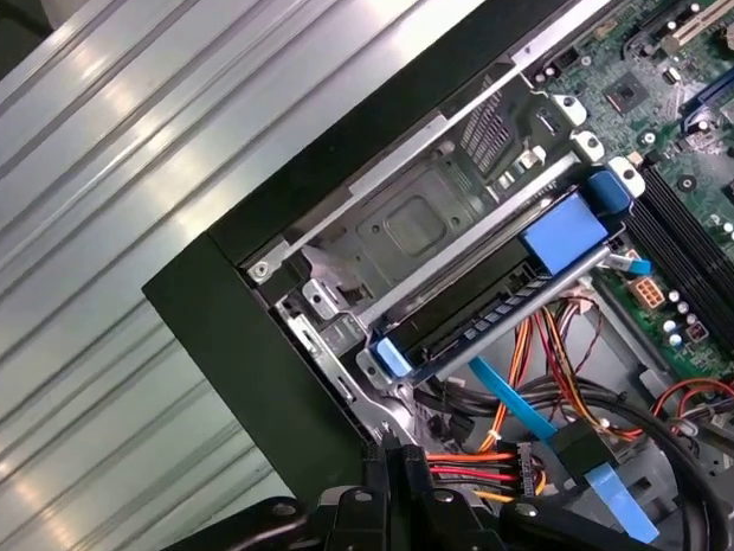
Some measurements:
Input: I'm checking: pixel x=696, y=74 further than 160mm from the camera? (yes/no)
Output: Yes
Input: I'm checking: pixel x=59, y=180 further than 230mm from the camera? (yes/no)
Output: Yes
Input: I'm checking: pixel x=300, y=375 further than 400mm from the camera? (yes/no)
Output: No
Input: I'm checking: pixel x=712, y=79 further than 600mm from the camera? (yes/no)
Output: No
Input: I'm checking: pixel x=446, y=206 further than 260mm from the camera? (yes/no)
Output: Yes
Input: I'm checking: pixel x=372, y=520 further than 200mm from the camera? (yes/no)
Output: No
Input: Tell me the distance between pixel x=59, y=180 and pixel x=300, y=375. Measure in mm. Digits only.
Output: 320
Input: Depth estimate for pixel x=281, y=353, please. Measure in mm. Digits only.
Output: 177
